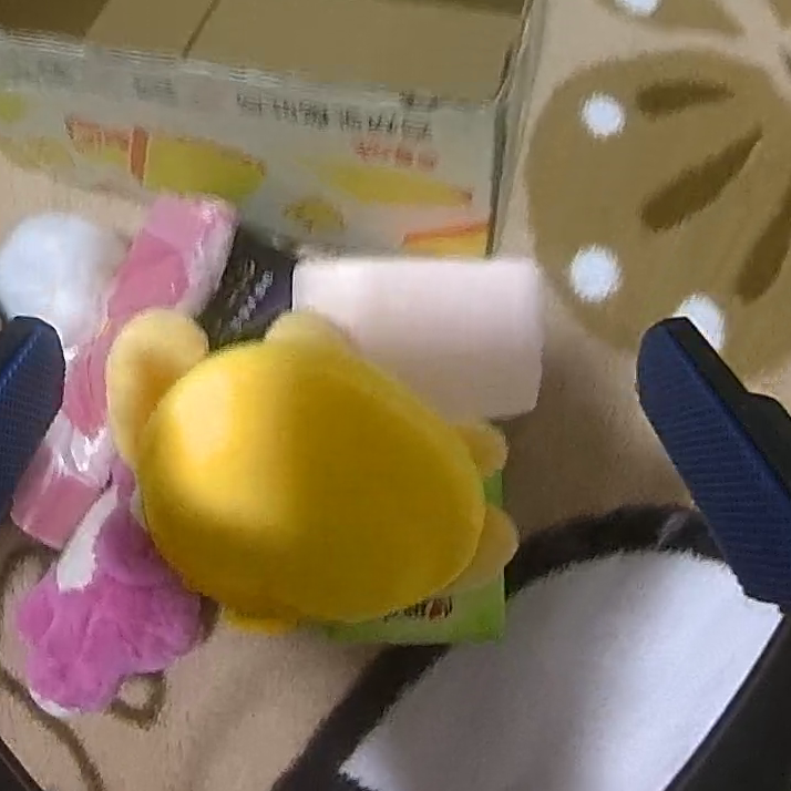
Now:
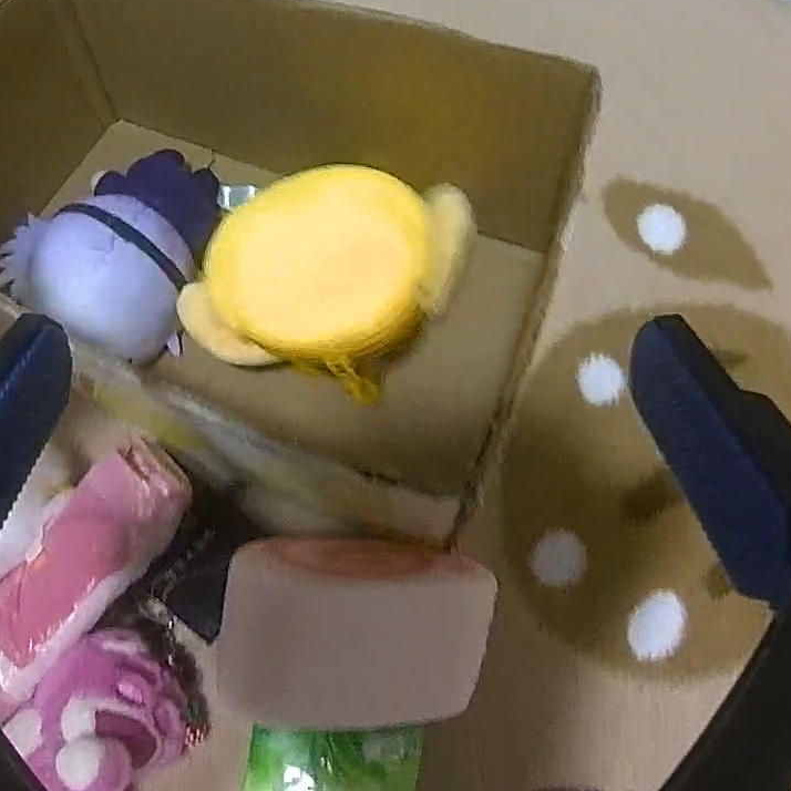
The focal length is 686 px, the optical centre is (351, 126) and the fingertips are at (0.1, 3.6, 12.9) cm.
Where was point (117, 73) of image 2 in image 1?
out of view
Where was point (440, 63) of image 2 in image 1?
out of view
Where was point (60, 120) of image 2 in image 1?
out of view
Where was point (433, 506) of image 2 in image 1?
[469, 131]
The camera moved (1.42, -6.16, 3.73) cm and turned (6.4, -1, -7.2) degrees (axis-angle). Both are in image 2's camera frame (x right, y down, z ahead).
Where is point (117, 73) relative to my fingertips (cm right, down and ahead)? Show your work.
In image 1: out of view, so can't triangulate
Estimated depth ≈ 33.2 cm
Right of the camera ≈ -11.8 cm
Down from the camera ≈ -2.7 cm
From the fingertips = (right, down, depth) - fingertips = (-11.8, -2.7, 33.2) - (0.1, 3.6, 12.9) = (-11.9, -6.3, 20.3) cm
Between the fingers? no
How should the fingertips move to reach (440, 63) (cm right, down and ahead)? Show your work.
In image 1: out of view, so can't triangulate
Estimated depth ≈ 24.0 cm
Right of the camera = (x - centre x) × depth / focal length = (440 - 351) × 24.0 / 686 = 3.1 cm
Down from the camera = (y - centre y) × depth / focal length = (63 - 126) × 24.0 / 686 = -2.2 cm
From the fingertips = (right, down, depth) - fingertips = (3.1, -2.2, 24.0) - (0.1, 3.6, 12.9) = (3.0, -5.8, 11.1) cm
Between the fingers? no
